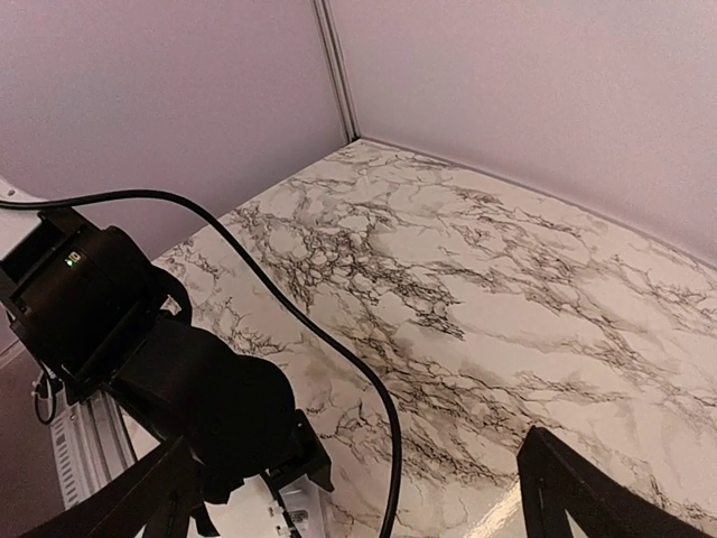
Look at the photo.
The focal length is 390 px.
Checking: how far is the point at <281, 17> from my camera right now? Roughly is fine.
Estimated at 29 inches.

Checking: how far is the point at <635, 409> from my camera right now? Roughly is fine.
Estimated at 12 inches.

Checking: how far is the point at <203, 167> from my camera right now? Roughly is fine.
Estimated at 30 inches.

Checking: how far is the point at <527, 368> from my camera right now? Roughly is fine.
Estimated at 15 inches.

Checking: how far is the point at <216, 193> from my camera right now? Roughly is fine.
Estimated at 32 inches.

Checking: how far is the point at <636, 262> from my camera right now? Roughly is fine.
Estimated at 17 inches.

